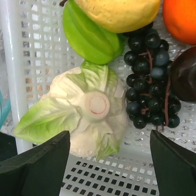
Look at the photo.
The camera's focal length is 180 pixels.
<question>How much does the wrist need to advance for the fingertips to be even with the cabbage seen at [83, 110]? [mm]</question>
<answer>43 millimeters</answer>
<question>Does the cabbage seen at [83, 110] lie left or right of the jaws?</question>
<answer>Left</answer>
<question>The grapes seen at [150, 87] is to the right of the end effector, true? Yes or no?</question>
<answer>Yes</answer>
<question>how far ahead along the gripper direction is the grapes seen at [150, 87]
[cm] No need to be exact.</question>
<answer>8 centimeters</answer>
